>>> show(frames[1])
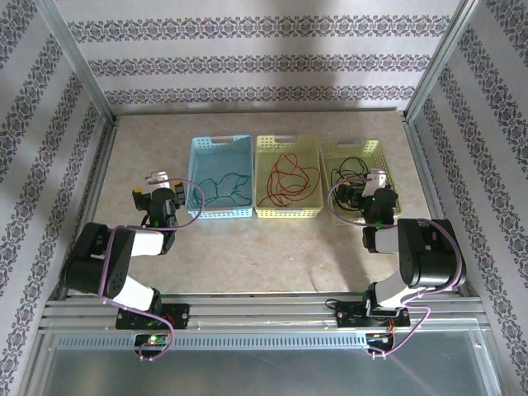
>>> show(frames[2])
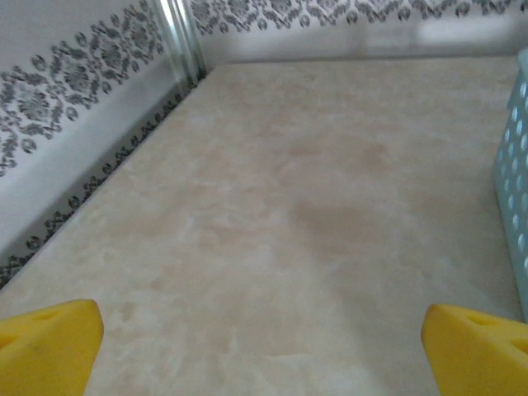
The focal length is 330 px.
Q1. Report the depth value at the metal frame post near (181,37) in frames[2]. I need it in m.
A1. approximately 0.472 m

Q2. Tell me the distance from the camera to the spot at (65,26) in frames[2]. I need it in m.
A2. approximately 0.330 m

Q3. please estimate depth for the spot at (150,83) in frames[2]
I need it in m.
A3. approximately 0.455 m

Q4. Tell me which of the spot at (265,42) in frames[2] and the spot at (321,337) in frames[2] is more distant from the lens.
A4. the spot at (265,42) in frames[2]

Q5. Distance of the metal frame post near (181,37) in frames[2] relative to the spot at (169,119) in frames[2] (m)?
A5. approximately 0.166 m

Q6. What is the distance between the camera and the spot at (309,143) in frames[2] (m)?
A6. approximately 0.302 m

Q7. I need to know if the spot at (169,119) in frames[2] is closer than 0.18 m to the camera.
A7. nope

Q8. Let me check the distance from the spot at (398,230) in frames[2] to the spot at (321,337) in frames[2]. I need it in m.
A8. approximately 0.089 m

